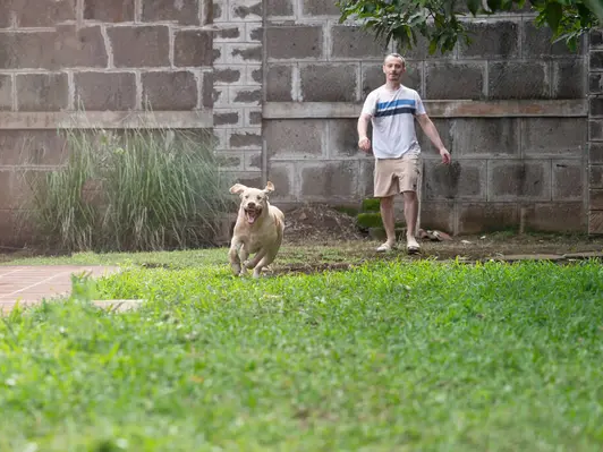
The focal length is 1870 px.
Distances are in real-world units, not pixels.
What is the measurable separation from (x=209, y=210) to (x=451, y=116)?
9.97ft

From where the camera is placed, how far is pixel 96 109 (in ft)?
73.0

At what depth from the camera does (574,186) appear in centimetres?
2170

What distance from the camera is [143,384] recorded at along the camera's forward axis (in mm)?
6595

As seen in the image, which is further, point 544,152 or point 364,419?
point 544,152

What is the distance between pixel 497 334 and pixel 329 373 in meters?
1.64

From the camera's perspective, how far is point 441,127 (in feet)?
71.2

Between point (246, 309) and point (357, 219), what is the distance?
11.7 meters

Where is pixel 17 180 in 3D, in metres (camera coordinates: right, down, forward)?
(-3.35, -0.54, 22.05)

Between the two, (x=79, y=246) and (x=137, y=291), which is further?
(x=79, y=246)

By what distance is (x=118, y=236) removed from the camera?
2005 centimetres

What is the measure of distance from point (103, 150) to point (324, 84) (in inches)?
108

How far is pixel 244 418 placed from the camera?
5.93 meters

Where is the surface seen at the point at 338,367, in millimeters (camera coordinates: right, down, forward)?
(144, 553, 7304)

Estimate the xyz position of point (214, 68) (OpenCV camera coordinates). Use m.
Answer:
(-1.01, -1.83, 21.76)

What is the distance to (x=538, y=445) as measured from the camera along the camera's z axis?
5463 mm

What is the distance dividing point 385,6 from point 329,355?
4.45 m

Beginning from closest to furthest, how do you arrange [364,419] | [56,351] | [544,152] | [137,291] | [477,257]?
[364,419] < [56,351] < [137,291] < [477,257] < [544,152]

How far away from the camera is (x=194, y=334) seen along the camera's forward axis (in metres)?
8.21

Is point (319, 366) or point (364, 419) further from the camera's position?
point (319, 366)

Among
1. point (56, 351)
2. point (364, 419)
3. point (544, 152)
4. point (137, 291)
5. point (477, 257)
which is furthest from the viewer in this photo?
point (544, 152)

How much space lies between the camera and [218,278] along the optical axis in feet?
45.5

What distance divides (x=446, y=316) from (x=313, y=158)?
1255cm
